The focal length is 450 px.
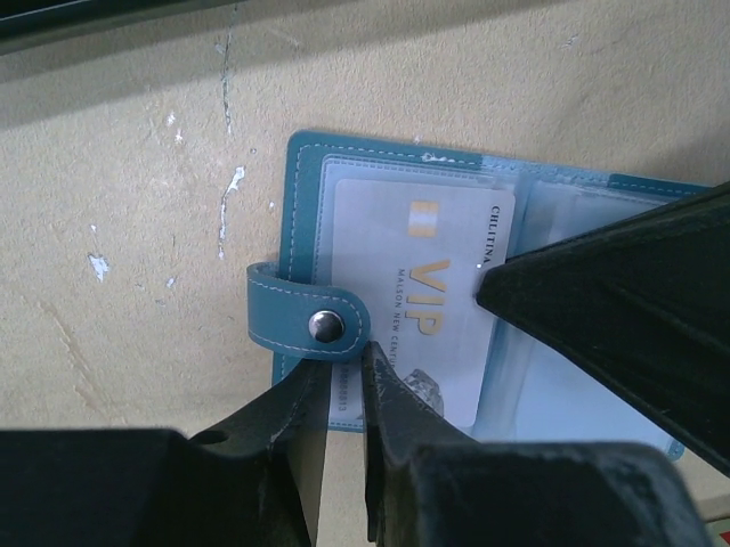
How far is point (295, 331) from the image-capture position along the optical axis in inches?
4.79

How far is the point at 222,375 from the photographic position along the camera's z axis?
0.516 feet

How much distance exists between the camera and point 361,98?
0.131 metres

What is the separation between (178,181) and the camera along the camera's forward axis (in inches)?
5.35

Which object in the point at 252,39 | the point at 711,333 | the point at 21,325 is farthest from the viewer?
the point at 21,325

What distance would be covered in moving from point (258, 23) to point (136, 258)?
81mm

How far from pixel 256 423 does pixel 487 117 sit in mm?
109

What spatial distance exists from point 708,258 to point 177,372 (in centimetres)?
16.0

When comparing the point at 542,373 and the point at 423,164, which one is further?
the point at 542,373

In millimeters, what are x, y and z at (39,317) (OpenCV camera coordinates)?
(-111, 13, 147)

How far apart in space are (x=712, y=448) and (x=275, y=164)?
13.4 centimetres

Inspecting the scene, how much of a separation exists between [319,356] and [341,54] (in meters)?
0.086

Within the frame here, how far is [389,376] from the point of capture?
108 mm

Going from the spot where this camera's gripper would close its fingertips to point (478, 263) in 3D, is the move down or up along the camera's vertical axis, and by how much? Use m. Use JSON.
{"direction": "up", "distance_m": 0.029}

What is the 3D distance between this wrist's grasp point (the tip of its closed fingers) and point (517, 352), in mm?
60

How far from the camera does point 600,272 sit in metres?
0.114

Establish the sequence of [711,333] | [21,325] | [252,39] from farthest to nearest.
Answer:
[21,325] → [252,39] → [711,333]

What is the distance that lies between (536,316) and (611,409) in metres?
0.064

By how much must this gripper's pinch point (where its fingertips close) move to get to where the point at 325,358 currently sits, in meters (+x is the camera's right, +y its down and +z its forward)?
(-0.004, -0.002, -0.026)

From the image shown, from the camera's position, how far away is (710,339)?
0.101 meters

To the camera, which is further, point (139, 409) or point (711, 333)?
point (139, 409)

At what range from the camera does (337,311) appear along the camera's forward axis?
0.388 ft

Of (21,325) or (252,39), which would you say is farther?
(21,325)

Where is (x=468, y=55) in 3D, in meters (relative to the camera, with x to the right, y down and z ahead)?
(0.029, -0.065, 0.129)

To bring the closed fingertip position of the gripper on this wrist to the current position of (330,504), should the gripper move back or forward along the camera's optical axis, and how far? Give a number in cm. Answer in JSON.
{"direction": "forward", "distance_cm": 3.0}

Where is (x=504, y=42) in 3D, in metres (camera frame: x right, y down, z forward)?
(0.039, -0.069, 0.129)

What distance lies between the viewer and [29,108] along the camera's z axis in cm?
12.7
